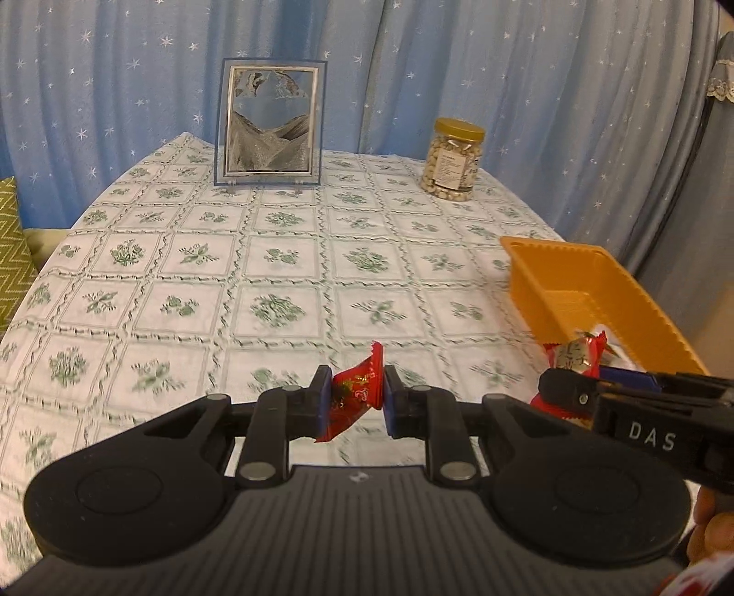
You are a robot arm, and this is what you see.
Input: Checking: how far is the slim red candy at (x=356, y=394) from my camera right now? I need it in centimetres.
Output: 13.8 cm.
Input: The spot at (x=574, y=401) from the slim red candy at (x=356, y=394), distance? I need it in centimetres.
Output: 10.7 cm.
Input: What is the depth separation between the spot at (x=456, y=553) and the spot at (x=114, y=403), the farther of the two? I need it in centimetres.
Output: 17.3 cm.
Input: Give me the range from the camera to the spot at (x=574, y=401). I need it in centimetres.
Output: 13.7 cm.
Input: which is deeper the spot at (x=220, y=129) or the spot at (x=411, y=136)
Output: The spot at (x=411, y=136).
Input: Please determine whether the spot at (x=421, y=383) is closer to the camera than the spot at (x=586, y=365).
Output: Nope.
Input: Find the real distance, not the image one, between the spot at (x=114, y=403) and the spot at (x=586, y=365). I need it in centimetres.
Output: 32.6 cm.
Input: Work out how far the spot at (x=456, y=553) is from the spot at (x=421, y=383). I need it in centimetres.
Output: 24.8 cm.
